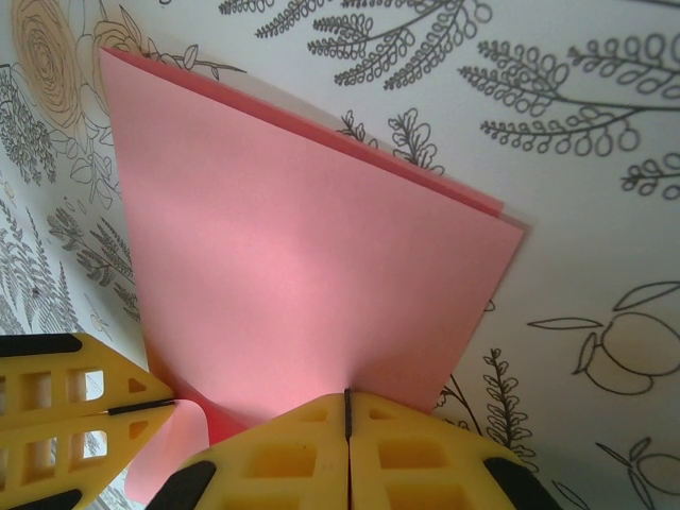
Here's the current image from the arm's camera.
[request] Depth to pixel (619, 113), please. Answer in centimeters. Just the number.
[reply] 4.7
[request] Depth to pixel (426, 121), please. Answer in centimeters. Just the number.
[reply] 6.1
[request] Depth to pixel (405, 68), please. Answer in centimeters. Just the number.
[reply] 6.0
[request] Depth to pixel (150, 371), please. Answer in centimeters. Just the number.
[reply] 15.2
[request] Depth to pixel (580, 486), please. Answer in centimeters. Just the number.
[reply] 6.7
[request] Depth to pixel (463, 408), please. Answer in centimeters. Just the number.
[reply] 7.6
